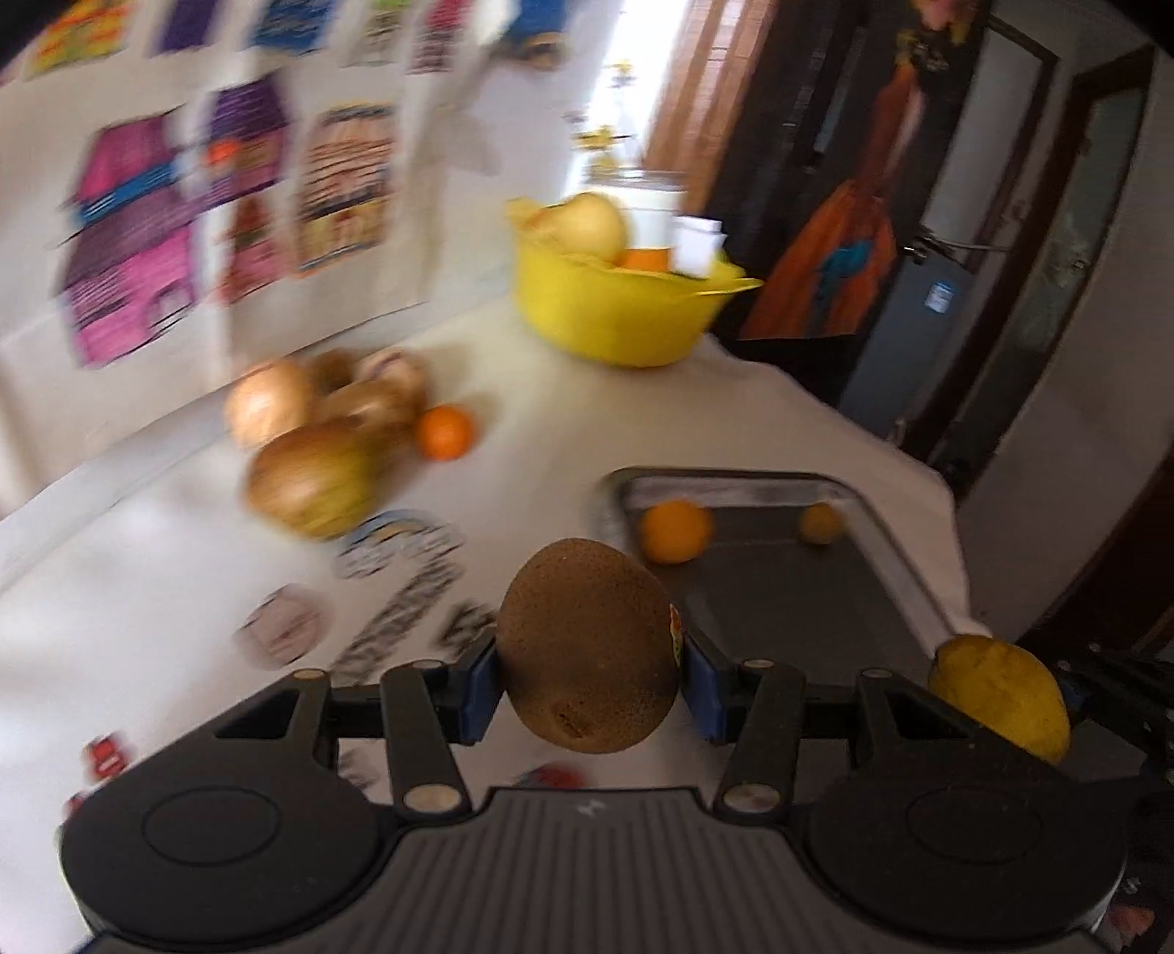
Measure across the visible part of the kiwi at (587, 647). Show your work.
True size ≈ 5.4 cm
Endpoints: (583, 753), (593, 540)
Apparent size = √((593 − 583)² + (753 − 540)²) = 213 px
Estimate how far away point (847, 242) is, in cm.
87.8
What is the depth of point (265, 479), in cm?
20.3
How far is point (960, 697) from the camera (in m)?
0.14
